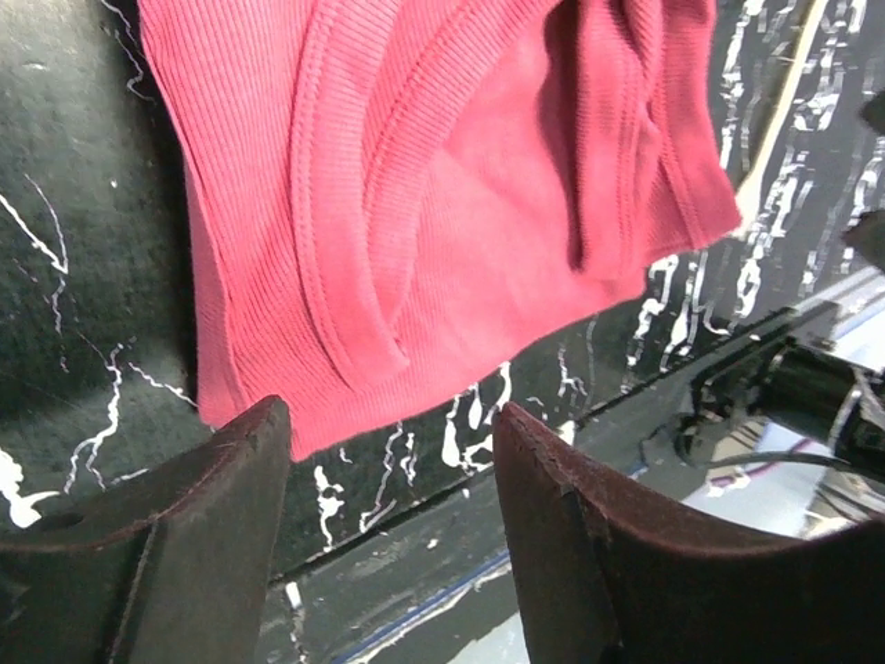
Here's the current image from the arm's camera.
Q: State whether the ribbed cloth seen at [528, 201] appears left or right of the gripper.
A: right
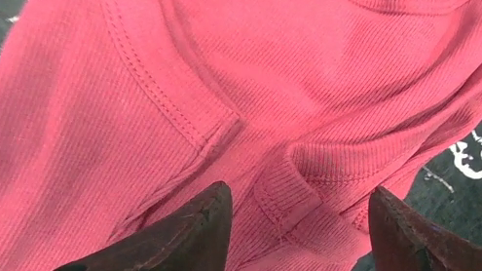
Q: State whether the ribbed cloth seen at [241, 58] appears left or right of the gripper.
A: left
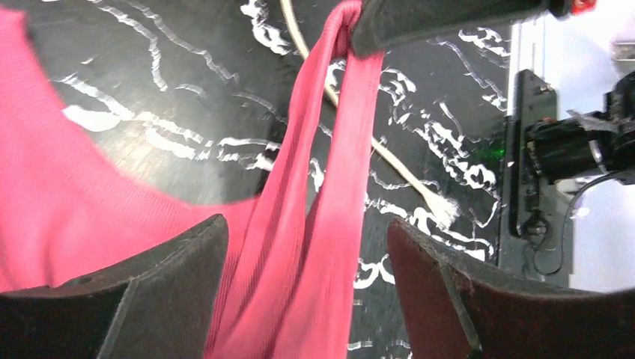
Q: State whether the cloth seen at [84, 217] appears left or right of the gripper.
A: left
